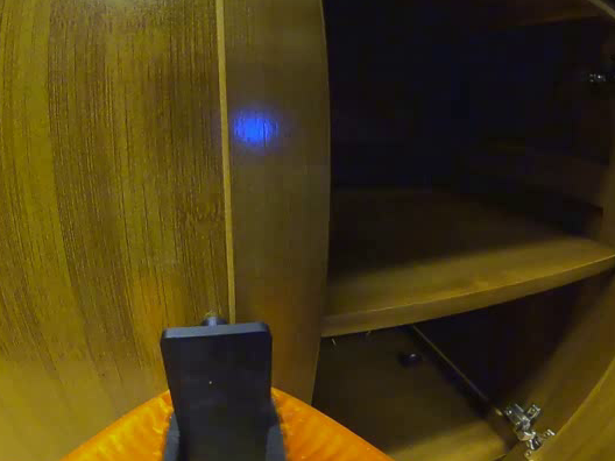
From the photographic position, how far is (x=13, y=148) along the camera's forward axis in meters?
0.10

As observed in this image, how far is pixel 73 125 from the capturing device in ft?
0.34

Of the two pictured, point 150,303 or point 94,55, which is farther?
point 150,303

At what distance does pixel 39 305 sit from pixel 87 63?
11.5 centimetres

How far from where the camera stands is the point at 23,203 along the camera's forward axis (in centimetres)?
11.0

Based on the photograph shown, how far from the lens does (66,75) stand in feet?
0.31

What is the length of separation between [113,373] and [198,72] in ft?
0.50

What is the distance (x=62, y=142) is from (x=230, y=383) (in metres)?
0.11

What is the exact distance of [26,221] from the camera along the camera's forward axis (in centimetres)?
11.3

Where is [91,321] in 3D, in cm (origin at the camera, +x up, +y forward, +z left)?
(-4.6, 13.5, 9.0)

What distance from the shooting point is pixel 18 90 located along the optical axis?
0.301 feet

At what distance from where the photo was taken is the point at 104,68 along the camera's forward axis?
0.323 ft

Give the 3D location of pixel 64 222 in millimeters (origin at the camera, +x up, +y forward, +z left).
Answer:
(3, 117, 89)

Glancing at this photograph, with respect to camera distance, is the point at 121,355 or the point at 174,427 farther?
the point at 121,355

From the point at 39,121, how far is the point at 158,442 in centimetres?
12.8

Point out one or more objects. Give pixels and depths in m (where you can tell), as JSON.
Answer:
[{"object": "dark upright handle", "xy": [218, 384], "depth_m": 0.099}, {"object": "shelf", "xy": [449, 256]}]

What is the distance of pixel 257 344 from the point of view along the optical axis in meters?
0.10
